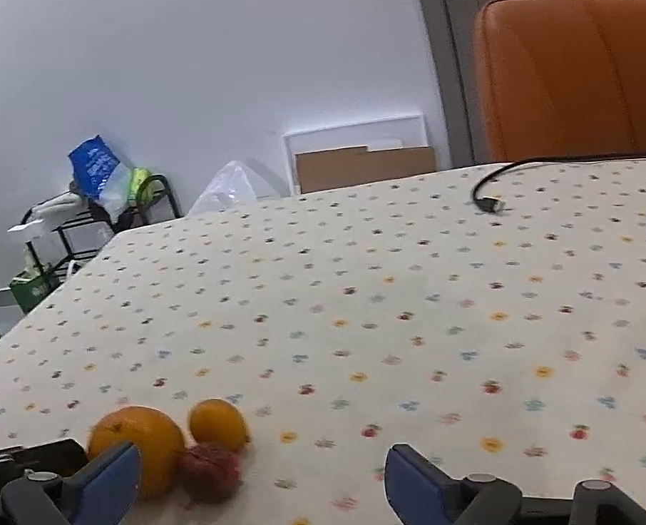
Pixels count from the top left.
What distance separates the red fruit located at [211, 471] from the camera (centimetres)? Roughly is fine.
about 19 centimetres
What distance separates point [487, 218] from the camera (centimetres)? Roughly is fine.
about 38 centimetres
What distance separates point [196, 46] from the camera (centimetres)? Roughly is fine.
about 161 centimetres
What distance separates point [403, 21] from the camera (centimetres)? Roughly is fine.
about 147 centimetres
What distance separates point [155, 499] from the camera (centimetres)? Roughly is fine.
about 20 centimetres
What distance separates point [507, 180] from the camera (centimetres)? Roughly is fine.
about 43 centimetres
